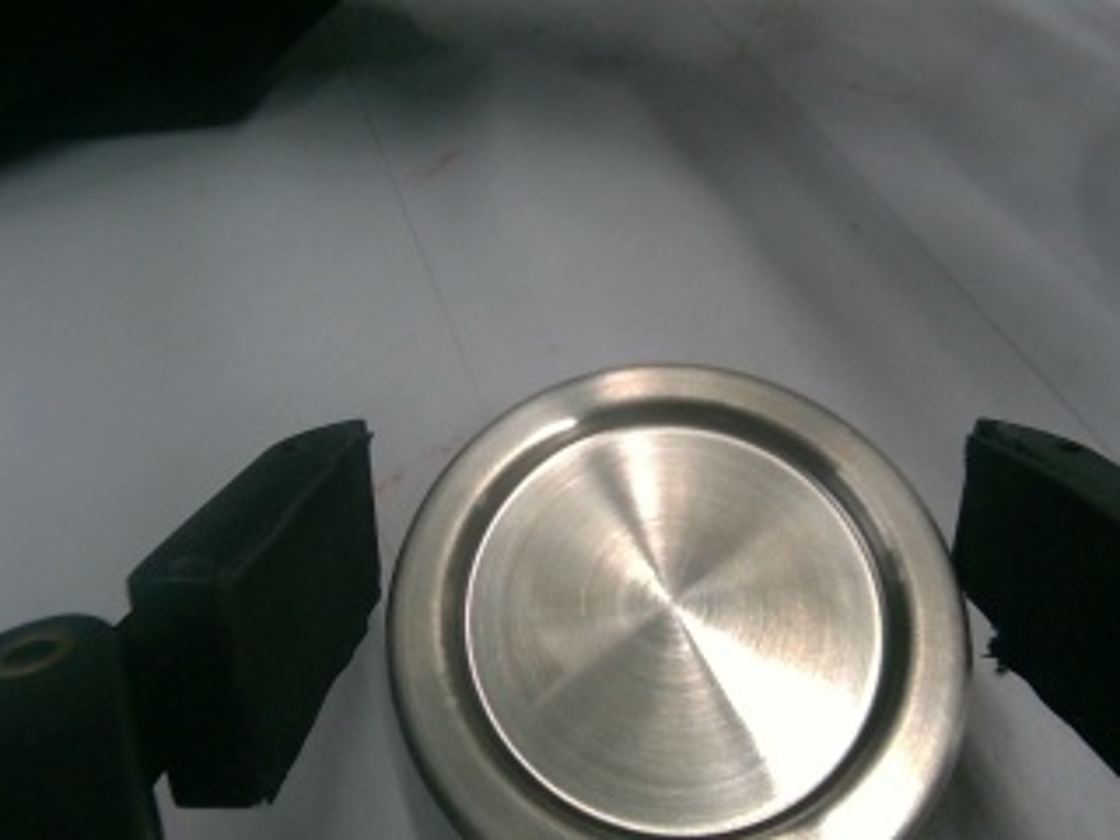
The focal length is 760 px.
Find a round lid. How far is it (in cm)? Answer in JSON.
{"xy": [677, 621], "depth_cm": 7.9}
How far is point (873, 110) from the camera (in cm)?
17.4
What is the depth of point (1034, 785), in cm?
9.9
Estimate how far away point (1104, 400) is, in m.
0.13
